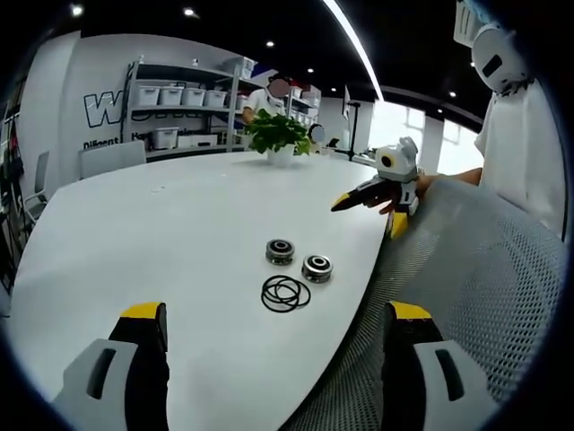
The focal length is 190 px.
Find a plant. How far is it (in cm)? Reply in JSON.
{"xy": [275, 132], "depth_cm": 86.4}
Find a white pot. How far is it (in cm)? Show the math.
Location: (282, 157)
Edges: (268, 156), (293, 156)
Span in pixels = 293 − 268 = 25 px
Real span ≈ 13.0 cm
Depth = focal length × real span / span in pixels = 190 × 13.0 / 25 = 98.8 cm
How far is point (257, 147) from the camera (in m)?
0.919
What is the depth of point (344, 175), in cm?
97.8
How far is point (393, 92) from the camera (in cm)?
357.9
